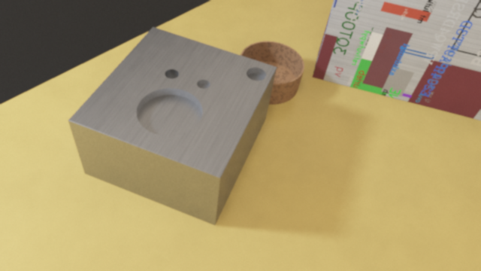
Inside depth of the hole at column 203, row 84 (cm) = 0.5 centimeters
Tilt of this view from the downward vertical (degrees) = 40 degrees
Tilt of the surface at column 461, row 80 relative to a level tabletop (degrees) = 90 degrees
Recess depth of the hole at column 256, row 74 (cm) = 0.8 centimeters
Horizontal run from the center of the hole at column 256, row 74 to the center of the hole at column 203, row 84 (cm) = 5.1 centimeters
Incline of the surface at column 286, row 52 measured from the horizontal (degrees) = 89 degrees
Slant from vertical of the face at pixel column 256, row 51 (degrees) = 1 degree
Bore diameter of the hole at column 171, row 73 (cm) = 1.3 centimeters
